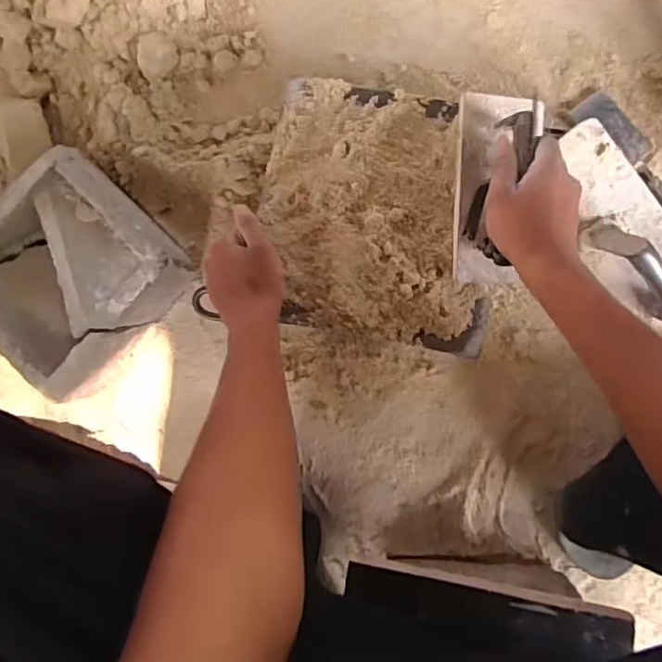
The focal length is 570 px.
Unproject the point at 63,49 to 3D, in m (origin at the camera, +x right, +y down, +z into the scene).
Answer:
(-0.331, -0.349, 0.665)

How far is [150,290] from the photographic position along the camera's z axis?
60.3cm

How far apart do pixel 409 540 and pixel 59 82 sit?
27.11 inches

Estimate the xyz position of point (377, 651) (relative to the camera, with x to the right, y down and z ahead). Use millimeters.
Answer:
(37, 251, 496)

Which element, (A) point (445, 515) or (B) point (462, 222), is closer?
(B) point (462, 222)

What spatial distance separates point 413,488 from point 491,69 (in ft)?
1.65

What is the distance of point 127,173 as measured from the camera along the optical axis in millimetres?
663

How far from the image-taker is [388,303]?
1.801ft

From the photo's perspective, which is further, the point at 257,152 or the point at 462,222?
the point at 257,152

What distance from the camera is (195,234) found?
0.69m

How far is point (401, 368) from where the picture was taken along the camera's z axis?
2.244 feet

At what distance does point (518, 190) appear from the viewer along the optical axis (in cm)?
45.6

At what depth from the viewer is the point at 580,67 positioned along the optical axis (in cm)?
64.2

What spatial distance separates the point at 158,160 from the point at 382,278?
1.020 ft

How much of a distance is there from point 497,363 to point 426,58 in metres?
0.37

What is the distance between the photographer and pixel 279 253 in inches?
22.07

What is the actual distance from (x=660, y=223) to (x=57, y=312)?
0.69 metres

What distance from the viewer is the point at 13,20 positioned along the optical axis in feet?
2.13

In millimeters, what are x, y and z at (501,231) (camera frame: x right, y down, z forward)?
(137, -82, 455)

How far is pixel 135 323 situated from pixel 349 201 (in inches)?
11.02

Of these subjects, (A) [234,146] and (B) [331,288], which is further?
(A) [234,146]
